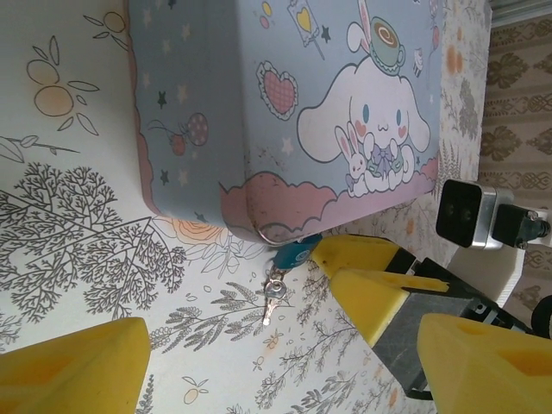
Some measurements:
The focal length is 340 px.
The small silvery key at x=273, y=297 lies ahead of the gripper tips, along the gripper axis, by 10.5 cm.
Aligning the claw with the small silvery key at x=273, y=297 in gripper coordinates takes 0.6 cm to the left and 8.0 cm down.
